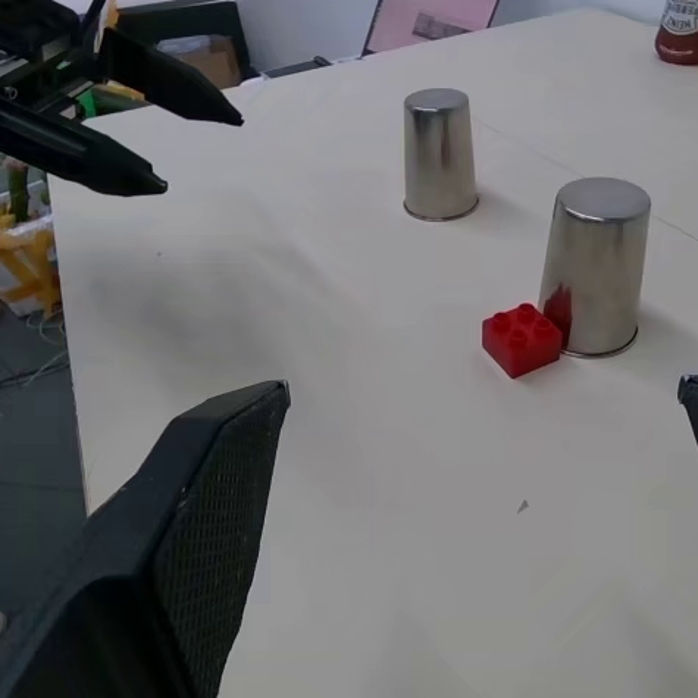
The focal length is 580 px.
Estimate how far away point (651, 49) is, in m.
0.693
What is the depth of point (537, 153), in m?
0.498
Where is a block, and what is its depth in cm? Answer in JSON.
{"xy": [520, 338], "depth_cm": 29.0}
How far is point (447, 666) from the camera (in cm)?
19.4
